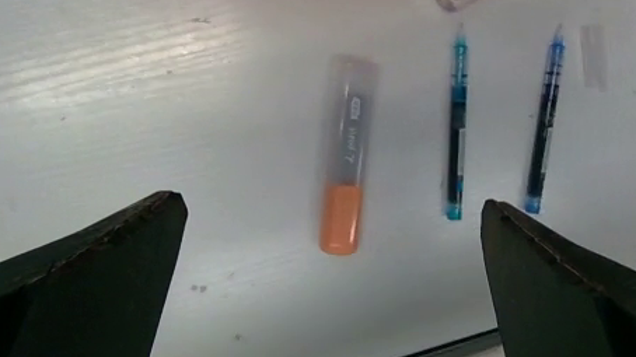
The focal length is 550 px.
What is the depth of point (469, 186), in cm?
35.7
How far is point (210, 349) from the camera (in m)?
0.34
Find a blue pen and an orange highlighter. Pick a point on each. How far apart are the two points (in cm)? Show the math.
Blue pen: at (461, 56), depth ≈ 34.0 cm
Orange highlighter: at (349, 128), depth ≈ 32.4 cm
Difference in the image plane ≈ 8.2 cm
Depth difference = 34.0 - 32.4 = 1.6 cm
Distance = sqrt(difference in the image plane^2 + depth difference^2) = sqrt(8.2^2 + 1.6^2) = 8.4 cm
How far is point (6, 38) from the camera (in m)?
0.30
